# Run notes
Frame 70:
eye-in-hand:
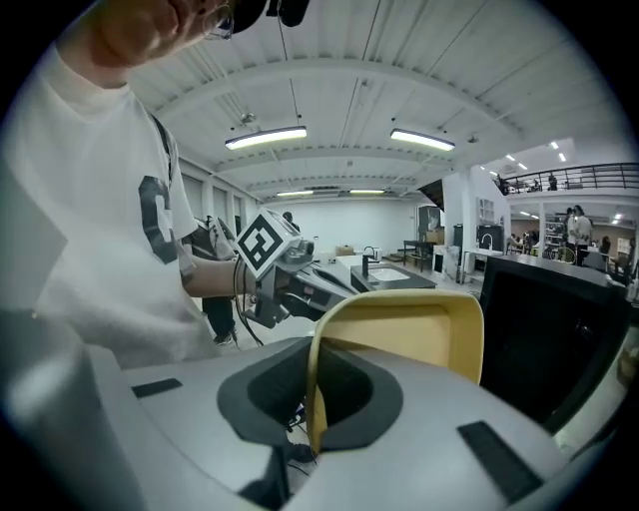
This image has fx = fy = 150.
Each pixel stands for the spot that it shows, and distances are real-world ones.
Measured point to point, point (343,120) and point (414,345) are 3.0 m apart.
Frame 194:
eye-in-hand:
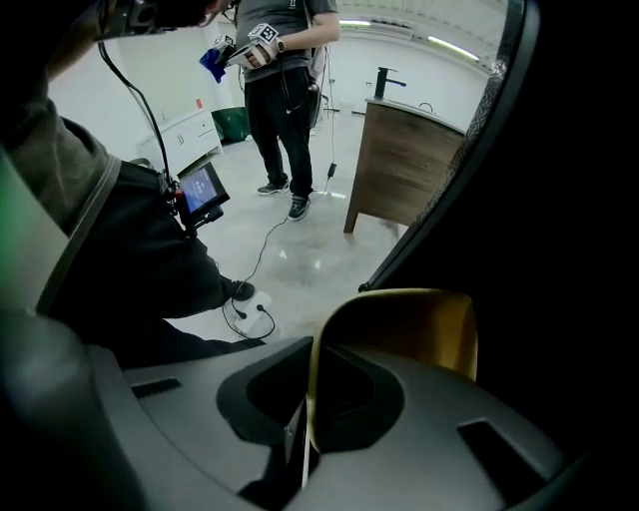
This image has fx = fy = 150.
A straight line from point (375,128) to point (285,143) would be 0.6 m long.
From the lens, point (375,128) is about 0.5 m away.
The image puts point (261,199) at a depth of 1.3 m.
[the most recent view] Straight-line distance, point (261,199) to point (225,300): 0.9 m.
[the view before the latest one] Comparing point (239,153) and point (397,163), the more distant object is point (397,163).
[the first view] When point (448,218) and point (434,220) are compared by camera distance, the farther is point (434,220).
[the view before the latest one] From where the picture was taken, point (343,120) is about 1.9 m away.
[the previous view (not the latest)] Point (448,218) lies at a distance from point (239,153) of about 5.3 m.
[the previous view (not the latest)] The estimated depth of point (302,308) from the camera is 0.2 m.
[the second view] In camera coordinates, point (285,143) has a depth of 0.8 m.
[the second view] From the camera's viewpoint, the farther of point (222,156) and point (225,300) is point (222,156).
